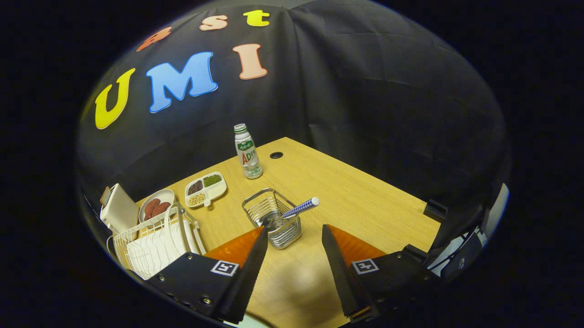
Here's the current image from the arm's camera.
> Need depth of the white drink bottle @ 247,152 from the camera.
40 cm.
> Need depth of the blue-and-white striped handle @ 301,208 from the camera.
20 cm.
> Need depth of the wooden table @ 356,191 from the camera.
36 cm.
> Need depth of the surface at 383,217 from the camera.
27 cm.
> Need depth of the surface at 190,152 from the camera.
59 cm.
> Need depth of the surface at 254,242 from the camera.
11 cm.
